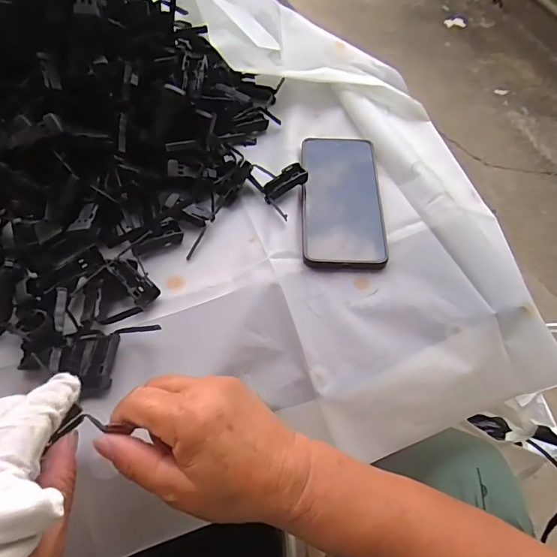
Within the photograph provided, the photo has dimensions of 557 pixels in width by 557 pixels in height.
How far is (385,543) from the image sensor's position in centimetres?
24.9

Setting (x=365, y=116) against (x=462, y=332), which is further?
(x=365, y=116)

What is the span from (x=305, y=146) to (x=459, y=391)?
0.947 ft

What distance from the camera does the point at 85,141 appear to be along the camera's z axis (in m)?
0.40

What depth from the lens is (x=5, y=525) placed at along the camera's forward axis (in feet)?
0.61

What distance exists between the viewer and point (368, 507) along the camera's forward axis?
0.26m

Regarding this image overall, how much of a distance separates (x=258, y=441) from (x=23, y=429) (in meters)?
0.12

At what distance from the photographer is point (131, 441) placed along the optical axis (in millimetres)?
251

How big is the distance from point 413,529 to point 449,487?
122 mm

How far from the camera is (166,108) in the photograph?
1.328ft

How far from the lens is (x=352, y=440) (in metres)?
0.32

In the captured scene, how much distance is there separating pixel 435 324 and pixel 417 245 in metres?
0.08

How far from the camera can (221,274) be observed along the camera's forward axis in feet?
1.27

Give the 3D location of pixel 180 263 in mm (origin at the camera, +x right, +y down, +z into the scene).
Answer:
(-89, -14, 397)

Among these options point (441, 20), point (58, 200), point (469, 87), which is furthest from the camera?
point (441, 20)

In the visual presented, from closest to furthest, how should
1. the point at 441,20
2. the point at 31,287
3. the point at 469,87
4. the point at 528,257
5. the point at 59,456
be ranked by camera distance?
the point at 59,456 < the point at 31,287 < the point at 528,257 < the point at 469,87 < the point at 441,20

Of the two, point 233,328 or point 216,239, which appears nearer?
point 233,328

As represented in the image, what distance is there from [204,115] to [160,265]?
15.1 centimetres

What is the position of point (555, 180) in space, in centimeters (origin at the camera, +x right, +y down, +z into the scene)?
(82.0, -29.0, 129.0)

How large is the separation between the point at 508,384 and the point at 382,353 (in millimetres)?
104

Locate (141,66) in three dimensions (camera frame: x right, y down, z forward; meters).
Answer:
(-0.135, -0.209, 0.429)

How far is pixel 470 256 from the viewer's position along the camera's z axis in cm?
39.3
